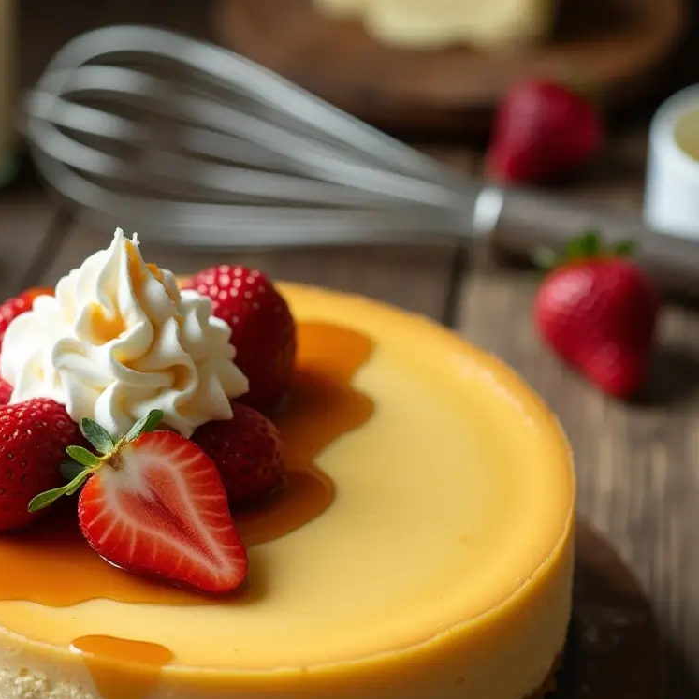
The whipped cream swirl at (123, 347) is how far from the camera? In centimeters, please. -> 51.8
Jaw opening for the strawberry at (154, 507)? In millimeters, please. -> 32
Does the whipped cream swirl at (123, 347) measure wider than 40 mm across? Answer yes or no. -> yes
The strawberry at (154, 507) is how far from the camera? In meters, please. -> 0.495
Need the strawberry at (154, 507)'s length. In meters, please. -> 0.049
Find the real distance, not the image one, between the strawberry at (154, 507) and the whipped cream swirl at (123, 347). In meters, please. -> 0.044
